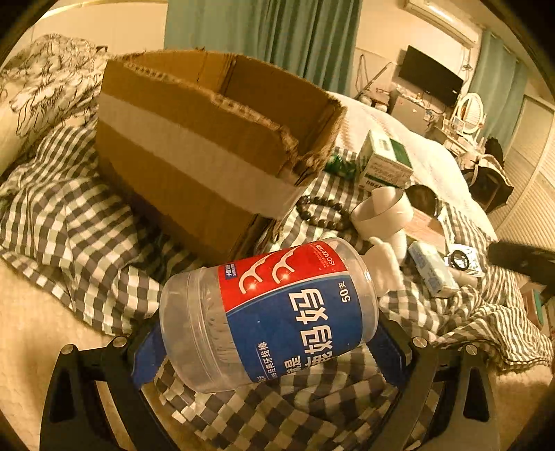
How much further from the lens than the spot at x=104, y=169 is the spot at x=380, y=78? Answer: around 1357 mm
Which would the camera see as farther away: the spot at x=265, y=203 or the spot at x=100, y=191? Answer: the spot at x=100, y=191
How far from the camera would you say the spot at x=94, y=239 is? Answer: around 134 mm
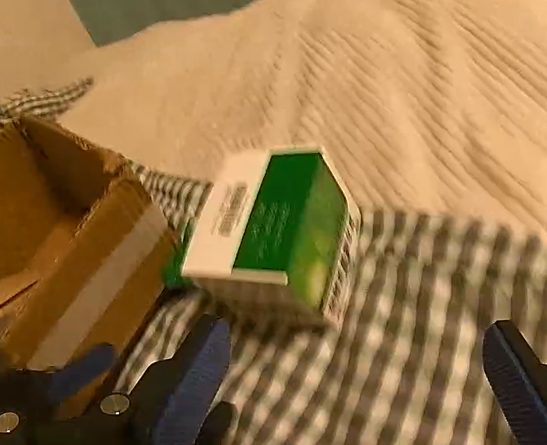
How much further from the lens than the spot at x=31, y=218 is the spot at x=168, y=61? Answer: around 209 mm
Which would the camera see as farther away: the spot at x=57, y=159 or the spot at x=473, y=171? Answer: the spot at x=57, y=159
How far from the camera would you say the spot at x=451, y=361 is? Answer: around 198 mm
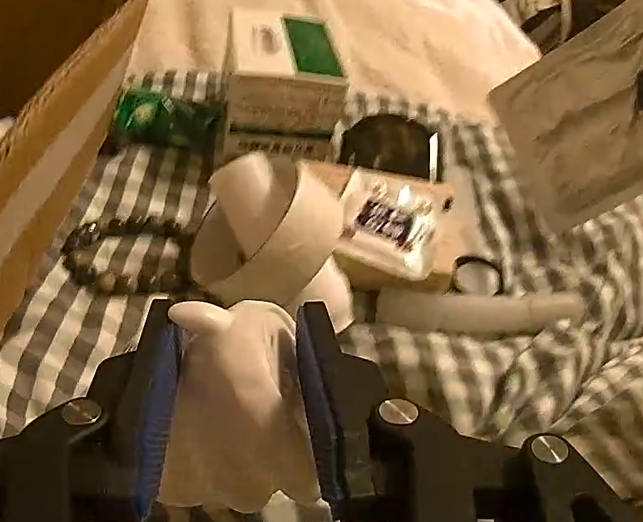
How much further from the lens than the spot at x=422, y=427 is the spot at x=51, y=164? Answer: around 94 mm
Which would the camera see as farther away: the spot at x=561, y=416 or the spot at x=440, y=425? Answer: the spot at x=561, y=416
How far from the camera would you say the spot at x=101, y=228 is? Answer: around 281 mm
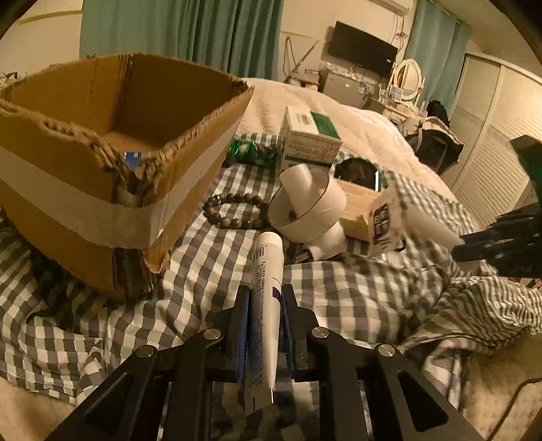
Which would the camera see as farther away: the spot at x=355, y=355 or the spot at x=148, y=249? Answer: the spot at x=148, y=249
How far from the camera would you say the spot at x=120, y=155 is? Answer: around 65 mm
